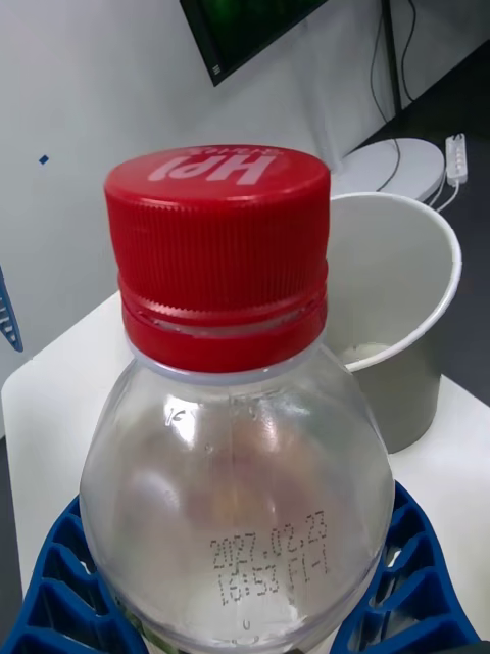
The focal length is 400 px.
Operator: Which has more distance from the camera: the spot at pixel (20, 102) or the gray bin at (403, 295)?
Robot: the spot at pixel (20, 102)
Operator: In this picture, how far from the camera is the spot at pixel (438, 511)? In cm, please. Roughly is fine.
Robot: ~40 cm
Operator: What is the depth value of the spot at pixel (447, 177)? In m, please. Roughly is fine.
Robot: ~1.73 m
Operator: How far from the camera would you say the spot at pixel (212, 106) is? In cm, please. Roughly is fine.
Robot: ~164 cm
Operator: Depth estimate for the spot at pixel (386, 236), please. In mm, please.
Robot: ~404 mm
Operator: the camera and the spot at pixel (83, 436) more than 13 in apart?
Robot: yes
